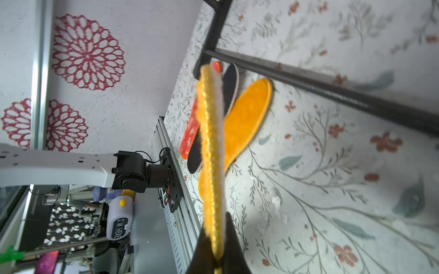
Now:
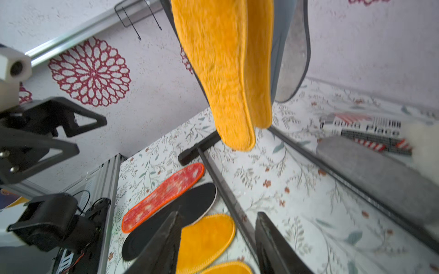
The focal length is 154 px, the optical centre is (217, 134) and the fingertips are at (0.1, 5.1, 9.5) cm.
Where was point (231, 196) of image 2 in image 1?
[257, 60]
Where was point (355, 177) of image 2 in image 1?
out of view
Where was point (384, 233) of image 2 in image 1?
out of view
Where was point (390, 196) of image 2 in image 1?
out of view
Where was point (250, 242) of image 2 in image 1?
[294, 78]
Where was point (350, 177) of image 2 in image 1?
out of view
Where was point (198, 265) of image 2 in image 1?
[246, 138]
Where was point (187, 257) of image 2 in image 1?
[234, 139]
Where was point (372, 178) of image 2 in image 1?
out of view
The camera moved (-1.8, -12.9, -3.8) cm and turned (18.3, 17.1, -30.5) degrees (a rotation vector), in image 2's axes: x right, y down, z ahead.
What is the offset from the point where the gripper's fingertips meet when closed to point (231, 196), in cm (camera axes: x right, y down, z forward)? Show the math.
Same point in image 1: (257, 60)
Lens distortion: small, but non-square pixels can throw off triangulation
Depth ≈ 33.3 cm
Right of the camera ≈ 3.1 cm
Down from the camera ≈ 12.7 cm
From the fingertips = (right, down, depth) − fingertips = (3.1, 12.7, 33.3) − (0.1, 5.1, 9.5) = (3.0, 7.6, 23.8) cm
Between the fingers? no
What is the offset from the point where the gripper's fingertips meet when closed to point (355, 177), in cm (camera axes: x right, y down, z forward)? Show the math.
Same point in image 1: out of view, so can't triangulate
Depth ≈ 24.4 cm
Right of the camera ≈ 21.9 cm
Down from the camera ≈ 6.4 cm
From the fingertips = (right, down, depth) − fingertips = (21.9, 6.4, 24.4) − (0.1, 5.1, 9.5) = (21.8, 1.3, 14.9) cm
Between the fingers? no
